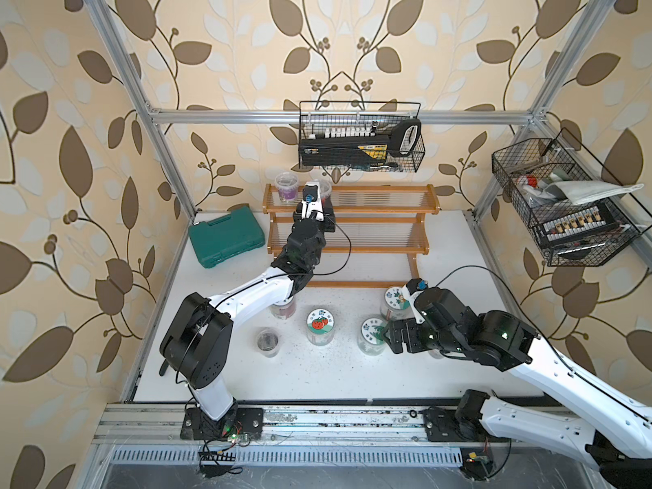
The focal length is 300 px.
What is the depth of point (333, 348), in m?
0.881
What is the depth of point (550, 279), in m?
0.894
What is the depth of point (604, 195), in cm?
61.6
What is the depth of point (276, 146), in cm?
101.9
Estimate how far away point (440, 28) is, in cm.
76.5
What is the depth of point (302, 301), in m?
0.982
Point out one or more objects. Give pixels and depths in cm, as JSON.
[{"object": "green plastic tool case", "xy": [226, 238], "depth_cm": 111.5}, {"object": "white paper bag", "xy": [578, 192], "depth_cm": 64.9}, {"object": "black saw handle", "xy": [401, 127], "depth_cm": 84.0}, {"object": "aluminium frame", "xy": [151, 120], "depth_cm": 93.7}, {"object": "box of small bottles", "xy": [595, 221], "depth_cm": 66.2}]
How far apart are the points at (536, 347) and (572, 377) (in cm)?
5.4
